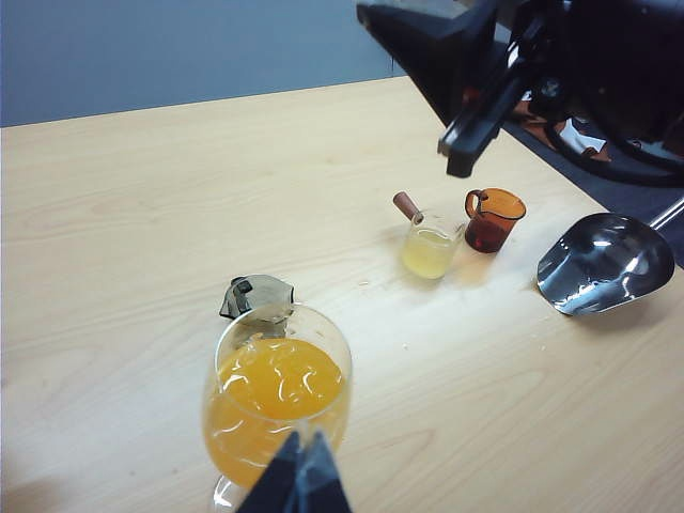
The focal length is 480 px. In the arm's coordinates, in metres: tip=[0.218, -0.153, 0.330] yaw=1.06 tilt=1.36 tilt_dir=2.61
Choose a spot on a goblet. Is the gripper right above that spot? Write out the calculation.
Goblet: pixel (228, 340)
Going straight down, the gripper lands: below the image
Error right in the image ≈ -0.044 m
Error up in the image ≈ 0.120 m
Image right, in the arm's axes = (cos(yaw), sin(yaw)) = (cos(1.06), sin(1.06)) = (0.489, 0.872)
Image up, in the arm's axes = (-sin(yaw), cos(yaw)) = (-0.872, 0.489)
Move = error right × image right + error up × image up = -0.044 × (0.489, 0.872) + 0.120 × (-0.872, 0.489) = (-0.126, 0.020) m
New position = tip + move = (0.218, -0.153) + (-0.126, 0.020) = (0.092, -0.133) m
Distance to move = √((-0.126)² + 0.020²) = 0.128 m
Lined up (within 0.02 m)? 0.128 ≥ 0.02, so no
